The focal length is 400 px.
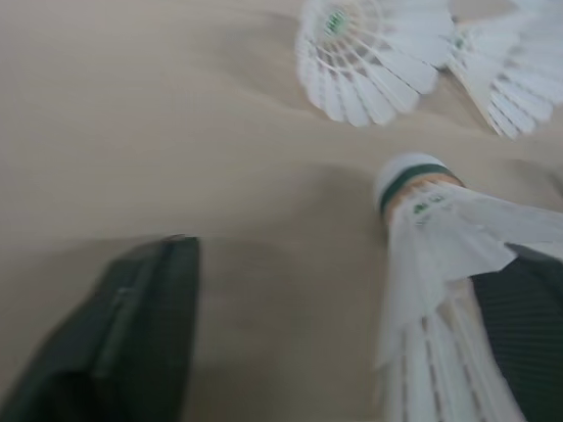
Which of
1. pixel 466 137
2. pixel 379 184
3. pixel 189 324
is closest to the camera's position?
pixel 189 324

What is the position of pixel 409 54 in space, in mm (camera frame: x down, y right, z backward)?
(-67, 54, -168)

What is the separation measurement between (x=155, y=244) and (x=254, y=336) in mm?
30

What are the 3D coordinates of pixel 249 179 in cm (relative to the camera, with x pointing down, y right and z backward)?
(-1.0, -1.0, -12.3)

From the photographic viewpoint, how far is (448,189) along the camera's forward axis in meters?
0.12

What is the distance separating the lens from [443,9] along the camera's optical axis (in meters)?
0.17

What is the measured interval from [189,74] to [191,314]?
0.10 m

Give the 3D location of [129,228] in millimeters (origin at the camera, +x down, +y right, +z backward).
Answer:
(4, -37, -99)

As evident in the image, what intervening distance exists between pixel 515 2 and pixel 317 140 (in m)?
0.31

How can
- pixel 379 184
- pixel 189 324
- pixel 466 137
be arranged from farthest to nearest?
pixel 466 137 → pixel 379 184 → pixel 189 324

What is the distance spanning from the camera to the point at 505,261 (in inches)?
3.15

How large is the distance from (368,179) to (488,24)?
12.5 cm

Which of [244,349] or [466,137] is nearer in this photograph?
[244,349]

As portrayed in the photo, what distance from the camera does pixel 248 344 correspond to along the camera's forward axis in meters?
0.09

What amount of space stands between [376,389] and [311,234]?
0.04 metres

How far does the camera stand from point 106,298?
0.212 ft

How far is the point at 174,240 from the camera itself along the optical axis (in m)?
0.09

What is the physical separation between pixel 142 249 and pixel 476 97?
192 millimetres

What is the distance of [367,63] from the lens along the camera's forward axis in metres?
0.17

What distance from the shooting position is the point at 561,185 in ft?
0.58

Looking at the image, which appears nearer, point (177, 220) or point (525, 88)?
point (177, 220)

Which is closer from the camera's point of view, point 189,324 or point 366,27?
point 189,324

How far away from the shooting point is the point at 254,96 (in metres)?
0.15
